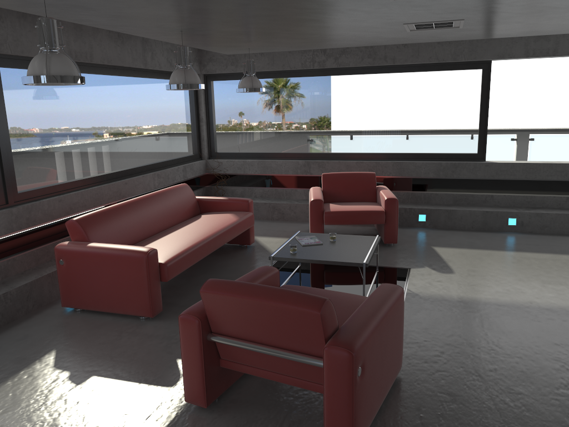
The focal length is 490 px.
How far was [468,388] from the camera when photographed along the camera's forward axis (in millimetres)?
3333

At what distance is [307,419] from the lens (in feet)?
10.0

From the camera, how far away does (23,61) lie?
5.09 metres

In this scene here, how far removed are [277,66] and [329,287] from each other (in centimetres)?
435

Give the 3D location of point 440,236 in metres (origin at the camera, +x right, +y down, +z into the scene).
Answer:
(2.24, 0.33, 7.06)

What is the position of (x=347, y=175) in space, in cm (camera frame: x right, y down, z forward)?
(93, -57, 731)

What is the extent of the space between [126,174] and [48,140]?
1.41 meters

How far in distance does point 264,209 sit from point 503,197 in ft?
12.4

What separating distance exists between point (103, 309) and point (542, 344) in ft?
12.5

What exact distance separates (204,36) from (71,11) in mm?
1755

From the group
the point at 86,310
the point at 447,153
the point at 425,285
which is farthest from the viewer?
the point at 447,153

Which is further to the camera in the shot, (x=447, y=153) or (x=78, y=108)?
(x=447, y=153)

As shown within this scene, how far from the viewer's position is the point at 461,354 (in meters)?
3.77

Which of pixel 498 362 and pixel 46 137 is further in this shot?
pixel 46 137

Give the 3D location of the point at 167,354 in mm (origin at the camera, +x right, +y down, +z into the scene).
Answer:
(-927, 1116, 3903)

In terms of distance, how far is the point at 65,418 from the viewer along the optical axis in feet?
10.2

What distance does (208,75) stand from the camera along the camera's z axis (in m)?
8.65

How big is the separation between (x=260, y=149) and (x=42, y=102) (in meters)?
3.99

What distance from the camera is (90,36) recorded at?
5895mm

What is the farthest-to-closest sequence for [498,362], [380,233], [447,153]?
[447,153] → [380,233] → [498,362]

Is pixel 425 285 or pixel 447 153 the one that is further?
pixel 447 153

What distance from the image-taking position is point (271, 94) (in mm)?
8449

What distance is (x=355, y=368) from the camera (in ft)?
8.46
